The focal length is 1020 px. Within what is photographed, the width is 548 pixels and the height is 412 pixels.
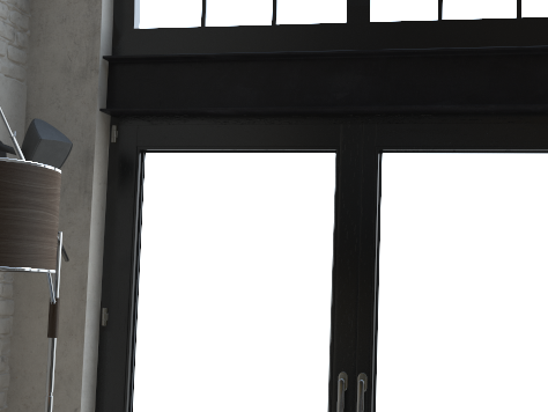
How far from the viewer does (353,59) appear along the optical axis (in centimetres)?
428

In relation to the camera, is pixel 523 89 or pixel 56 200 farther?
pixel 523 89

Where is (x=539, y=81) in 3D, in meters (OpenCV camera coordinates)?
(1.07, -0.50, 4.08)

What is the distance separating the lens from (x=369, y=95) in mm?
4254

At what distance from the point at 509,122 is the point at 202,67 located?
133cm

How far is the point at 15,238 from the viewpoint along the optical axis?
99.8 inches

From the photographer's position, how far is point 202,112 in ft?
14.6

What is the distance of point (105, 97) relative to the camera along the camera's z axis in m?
4.55

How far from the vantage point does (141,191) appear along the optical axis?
4544 mm

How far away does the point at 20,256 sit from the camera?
2.54 meters

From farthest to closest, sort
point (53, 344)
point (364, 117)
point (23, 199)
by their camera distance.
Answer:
point (364, 117)
point (53, 344)
point (23, 199)

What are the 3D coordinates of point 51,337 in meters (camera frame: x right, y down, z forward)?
(-0.87, 0.51, 4.02)

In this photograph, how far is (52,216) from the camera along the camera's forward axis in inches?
105

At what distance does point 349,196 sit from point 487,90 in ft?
2.33

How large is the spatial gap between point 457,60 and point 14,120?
1.91m

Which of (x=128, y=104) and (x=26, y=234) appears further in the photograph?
(x=128, y=104)

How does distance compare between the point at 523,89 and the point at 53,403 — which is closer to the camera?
the point at 523,89

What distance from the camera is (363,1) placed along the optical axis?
4.32 meters

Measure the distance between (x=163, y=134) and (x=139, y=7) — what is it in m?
0.61

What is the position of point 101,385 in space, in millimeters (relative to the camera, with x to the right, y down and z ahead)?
(-752, 783, 4496)

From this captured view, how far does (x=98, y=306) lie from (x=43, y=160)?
0.73 metres

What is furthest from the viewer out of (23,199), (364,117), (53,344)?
(364,117)

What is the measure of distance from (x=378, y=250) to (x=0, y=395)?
1.71 metres
